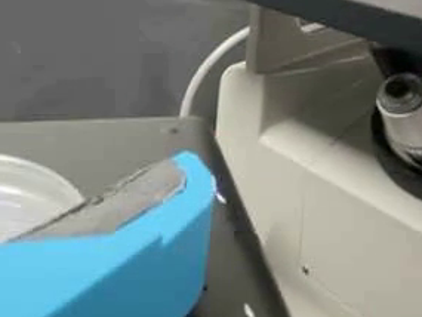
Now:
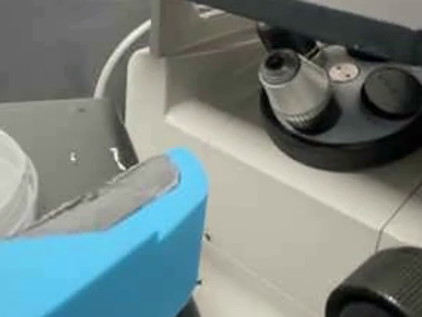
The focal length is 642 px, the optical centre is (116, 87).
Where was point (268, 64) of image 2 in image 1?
[389, 91]
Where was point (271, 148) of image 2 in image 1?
[383, 180]
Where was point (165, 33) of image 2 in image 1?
[263, 48]
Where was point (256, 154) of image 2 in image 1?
[366, 186]
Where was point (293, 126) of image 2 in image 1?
[413, 159]
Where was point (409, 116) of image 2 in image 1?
out of view
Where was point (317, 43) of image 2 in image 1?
out of view
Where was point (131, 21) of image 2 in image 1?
[213, 26]
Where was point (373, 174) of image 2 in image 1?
out of view
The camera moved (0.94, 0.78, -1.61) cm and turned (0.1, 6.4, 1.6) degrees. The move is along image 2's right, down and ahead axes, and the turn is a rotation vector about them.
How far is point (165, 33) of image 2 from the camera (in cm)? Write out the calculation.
In image 1: (263, 48)
Lens distortion: small
With the camera's turn undone = (263, 48) rotated by (-0.1, -6.4, -1.6) degrees = (188, 47)
Shift in x = 188 - 165 = 23 px
Pixels from centre = 188 - 116 = 72 px
Depth = (focal length * move right - pixels from centre * move ahead) / shift = (642 * 0.94 - 72 * (-1.61)) / 23 = (603.48 - (-115.92)) / 23 = 719.4 / 23 = 31.3 cm
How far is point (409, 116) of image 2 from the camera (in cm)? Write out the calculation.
In image 1: out of view, so can't triangulate
Depth by eye ~ 25.9 cm
